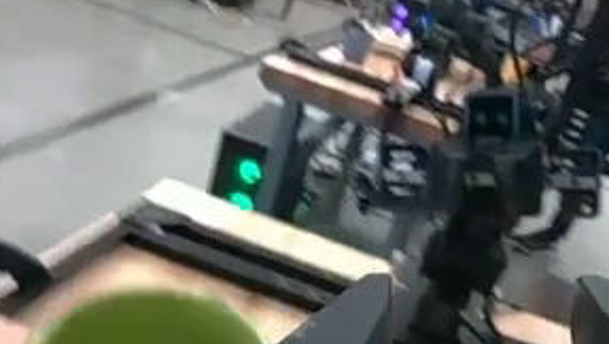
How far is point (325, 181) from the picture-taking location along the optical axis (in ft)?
8.880

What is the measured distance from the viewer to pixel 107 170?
304.4 cm

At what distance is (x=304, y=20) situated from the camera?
21.773 ft

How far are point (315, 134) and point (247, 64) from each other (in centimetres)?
297.1

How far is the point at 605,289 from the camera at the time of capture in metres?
0.091

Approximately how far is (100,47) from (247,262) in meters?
4.051

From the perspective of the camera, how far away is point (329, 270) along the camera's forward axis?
2.753 feet

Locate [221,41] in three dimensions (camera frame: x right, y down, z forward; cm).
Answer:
(-60.9, -100.2, 552.6)

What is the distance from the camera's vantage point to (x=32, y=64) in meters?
3.990

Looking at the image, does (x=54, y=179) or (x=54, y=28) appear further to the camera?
(x=54, y=28)

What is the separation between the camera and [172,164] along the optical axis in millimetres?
3255

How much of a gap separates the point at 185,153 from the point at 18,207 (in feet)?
3.033

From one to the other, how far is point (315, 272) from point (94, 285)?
240 millimetres

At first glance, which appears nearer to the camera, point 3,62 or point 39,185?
point 39,185

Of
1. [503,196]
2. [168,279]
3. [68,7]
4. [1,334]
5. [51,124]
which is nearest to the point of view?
[1,334]

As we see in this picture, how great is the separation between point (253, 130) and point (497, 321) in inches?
66.42

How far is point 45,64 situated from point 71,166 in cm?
127.5

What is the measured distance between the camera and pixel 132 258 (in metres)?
0.787

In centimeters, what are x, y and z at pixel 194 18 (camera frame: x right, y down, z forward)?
(-88.1, -127.2, 598.7)

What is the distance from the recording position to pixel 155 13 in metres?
5.773

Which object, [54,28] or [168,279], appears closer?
[168,279]

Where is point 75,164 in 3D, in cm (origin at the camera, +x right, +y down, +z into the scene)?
(-91.2, -2.7, 301.0)

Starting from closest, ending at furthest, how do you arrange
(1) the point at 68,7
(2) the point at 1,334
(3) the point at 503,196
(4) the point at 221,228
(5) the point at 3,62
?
(2) the point at 1,334, (3) the point at 503,196, (4) the point at 221,228, (5) the point at 3,62, (1) the point at 68,7
